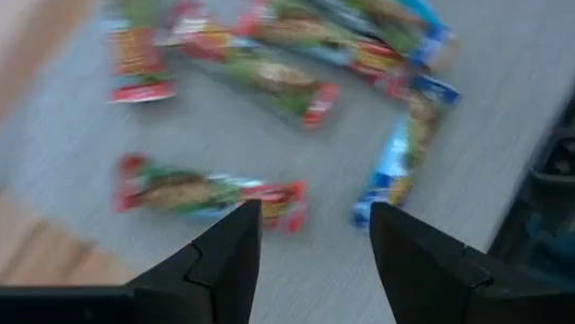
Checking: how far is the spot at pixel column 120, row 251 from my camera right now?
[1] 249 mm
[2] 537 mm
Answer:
[1] 249 mm
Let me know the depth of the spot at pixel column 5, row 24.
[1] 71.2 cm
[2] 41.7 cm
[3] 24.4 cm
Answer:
[3] 24.4 cm
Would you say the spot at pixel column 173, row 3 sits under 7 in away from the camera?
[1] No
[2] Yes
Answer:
[1] No
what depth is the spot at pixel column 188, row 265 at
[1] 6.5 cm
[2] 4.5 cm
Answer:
[1] 6.5 cm
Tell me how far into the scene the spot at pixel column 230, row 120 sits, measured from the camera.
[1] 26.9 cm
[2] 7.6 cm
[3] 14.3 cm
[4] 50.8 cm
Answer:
[1] 26.9 cm
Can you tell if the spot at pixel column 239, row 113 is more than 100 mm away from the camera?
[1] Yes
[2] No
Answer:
[1] Yes
